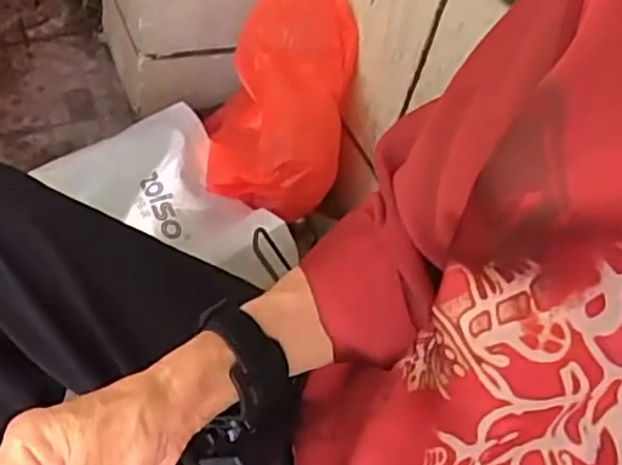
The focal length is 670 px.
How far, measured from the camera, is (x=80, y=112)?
1072 mm

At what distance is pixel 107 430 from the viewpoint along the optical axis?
29.7 cm

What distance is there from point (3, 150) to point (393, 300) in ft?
2.671

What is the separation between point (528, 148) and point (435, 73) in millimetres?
525

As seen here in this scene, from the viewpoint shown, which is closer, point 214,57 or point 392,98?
point 392,98

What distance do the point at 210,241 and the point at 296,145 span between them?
0.152 metres

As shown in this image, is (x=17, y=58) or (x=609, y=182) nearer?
(x=609, y=182)

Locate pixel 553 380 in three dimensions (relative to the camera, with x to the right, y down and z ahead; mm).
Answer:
(85, 53, 252)

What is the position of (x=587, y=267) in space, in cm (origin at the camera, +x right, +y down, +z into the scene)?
(9.3, 1.2, 24.6)

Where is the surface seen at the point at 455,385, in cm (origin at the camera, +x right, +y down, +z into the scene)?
(5.9, 6.4, 29.0)

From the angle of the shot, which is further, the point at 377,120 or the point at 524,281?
the point at 377,120

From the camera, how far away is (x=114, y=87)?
111.8 centimetres

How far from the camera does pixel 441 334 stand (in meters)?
0.301

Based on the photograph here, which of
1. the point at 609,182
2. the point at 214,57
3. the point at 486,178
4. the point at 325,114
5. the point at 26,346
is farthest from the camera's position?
the point at 214,57

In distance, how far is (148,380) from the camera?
32.0 cm

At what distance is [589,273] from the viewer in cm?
24.5

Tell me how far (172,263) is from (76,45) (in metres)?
0.845

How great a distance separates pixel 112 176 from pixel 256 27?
0.267 meters

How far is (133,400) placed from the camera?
0.309 metres

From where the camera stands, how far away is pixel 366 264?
388mm

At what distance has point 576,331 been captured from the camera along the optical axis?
249 millimetres

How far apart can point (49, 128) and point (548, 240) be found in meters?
0.952

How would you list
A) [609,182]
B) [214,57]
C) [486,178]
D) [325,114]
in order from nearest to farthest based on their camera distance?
1. [609,182]
2. [486,178]
3. [325,114]
4. [214,57]
